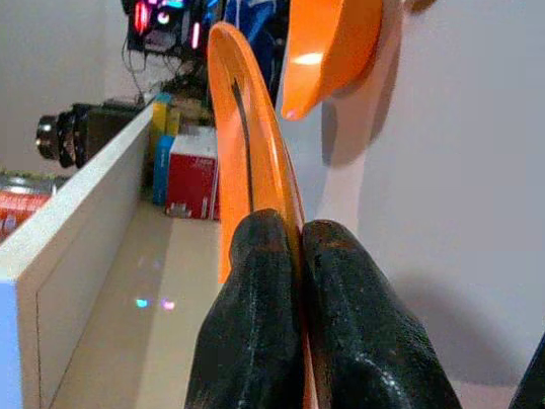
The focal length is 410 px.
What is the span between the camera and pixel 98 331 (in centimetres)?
54.6

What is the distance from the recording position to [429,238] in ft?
0.739

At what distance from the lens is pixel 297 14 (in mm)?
416

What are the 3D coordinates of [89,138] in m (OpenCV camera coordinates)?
(-0.466, -0.169, 1.022)

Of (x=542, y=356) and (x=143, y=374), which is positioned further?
(x=143, y=374)

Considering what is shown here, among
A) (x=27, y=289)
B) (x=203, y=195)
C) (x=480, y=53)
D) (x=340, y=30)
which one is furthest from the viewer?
(x=203, y=195)

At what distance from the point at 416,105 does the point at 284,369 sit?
229 millimetres

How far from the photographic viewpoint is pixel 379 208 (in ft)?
0.958

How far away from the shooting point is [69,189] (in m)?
0.494

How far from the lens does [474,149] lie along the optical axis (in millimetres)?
195

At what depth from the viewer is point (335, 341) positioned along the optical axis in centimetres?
6.2

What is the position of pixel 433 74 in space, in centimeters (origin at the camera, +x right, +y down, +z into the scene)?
(9.3, -7.6, 23.6)

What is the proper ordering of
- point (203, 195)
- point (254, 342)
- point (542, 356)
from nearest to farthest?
point (254, 342)
point (542, 356)
point (203, 195)

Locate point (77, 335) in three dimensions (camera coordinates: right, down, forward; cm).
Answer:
(-25.1, 16.8, 52.0)

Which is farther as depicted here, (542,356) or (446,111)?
(446,111)

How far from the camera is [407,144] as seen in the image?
0.851 feet

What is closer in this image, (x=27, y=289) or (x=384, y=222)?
(x=384, y=222)

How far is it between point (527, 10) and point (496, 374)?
5.98 inches

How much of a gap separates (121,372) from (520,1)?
52.3 cm

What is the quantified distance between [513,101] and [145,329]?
1.730 feet

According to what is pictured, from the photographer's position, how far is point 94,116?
3.310 feet

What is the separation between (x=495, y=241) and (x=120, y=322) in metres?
0.522
